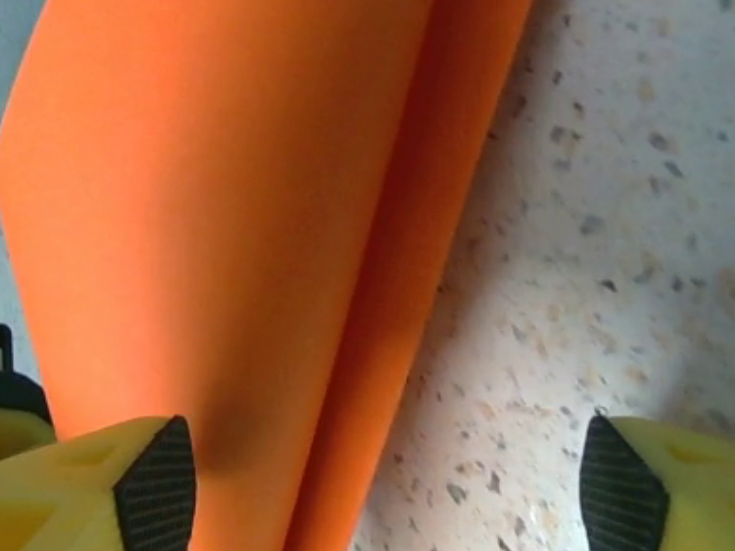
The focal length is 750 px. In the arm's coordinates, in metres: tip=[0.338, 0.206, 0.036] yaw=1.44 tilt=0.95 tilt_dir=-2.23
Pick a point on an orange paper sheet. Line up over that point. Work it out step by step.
Orange paper sheet: pixel (266, 61)
Spot straight below the gripper: (532, 405)
Offset right in the picture ~ -0.013 m
Offset up in the picture ~ 0.050 m
Picture right, in the arm's axes = (cos(yaw), sin(yaw)) = (cos(1.44), sin(1.44)) = (0.130, 0.991)
Picture up, in the arm's axes = (-sin(yaw), cos(yaw)) = (-0.991, 0.130)
Move = offset right * picture right + offset up * picture up = -0.013 * (0.130, 0.991) + 0.050 * (-0.991, 0.130) = (-0.051, -0.006) m
New position = tip + move = (0.338, 0.206) + (-0.051, -0.006) = (0.287, 0.200) m
Distance to move = sqrt((-0.051)**2 + (-0.006)**2) = 0.051 m
Already lined up (within 0.02 m)? 0.051 >= 0.02, so no
